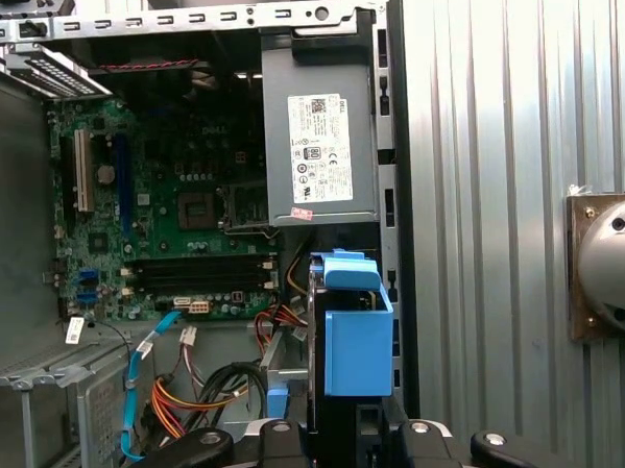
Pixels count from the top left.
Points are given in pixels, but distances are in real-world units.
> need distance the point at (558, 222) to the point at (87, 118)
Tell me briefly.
Around 52.7 centimeters.
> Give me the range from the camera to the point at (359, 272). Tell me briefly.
Somewhere near 12.0 centimeters.
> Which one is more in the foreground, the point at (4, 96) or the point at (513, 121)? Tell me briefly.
The point at (4, 96) is closer to the camera.
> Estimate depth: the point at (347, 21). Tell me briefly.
That's 28.6 centimeters.
